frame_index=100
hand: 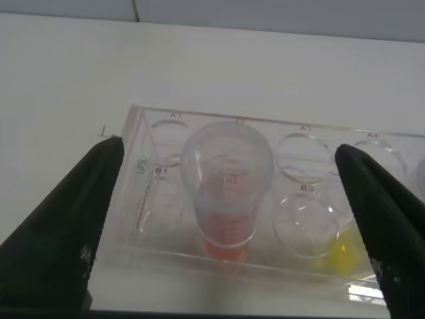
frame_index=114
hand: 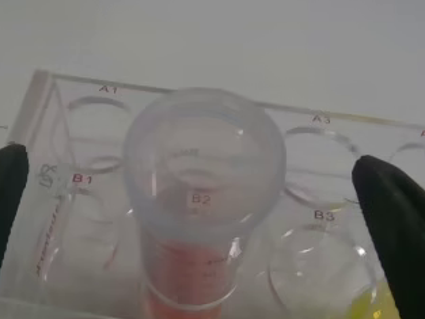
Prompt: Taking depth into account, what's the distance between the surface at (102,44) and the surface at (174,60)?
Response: About 44 mm apart.

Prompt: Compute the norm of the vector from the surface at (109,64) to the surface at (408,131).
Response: That's roughly 164 mm.

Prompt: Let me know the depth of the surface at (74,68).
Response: About 243 mm from the camera.

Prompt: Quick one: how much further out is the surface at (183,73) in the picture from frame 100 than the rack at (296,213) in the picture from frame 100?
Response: Depth difference is 86 mm.

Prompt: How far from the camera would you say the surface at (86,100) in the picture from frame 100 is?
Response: Close to 261 mm.

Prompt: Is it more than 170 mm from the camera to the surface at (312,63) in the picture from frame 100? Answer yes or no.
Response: Yes

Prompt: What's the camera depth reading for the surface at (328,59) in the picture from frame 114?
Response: Looks like 276 mm.

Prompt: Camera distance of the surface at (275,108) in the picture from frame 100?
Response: Approximately 258 mm.

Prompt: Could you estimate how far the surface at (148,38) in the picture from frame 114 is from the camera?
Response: Looks like 263 mm.

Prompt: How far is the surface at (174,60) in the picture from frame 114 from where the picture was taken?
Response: Roughly 257 mm.

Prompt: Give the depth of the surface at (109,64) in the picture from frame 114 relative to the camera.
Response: It's 248 mm away.

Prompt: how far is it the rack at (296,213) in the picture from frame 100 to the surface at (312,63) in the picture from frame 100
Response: They're about 168 mm apart.

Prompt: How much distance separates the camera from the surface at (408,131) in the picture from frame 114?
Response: The camera is 246 mm from the surface at (408,131) in the picture from frame 114.

